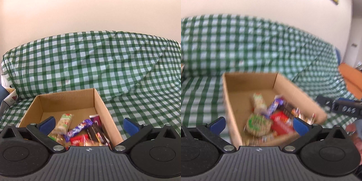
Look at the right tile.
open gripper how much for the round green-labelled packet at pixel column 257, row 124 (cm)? 7.9 centimetres
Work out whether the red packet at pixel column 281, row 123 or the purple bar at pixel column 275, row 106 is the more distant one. The purple bar
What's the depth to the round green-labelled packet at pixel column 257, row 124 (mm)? 319 millimetres
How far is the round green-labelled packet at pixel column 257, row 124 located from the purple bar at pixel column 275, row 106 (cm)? 13.2 centimetres
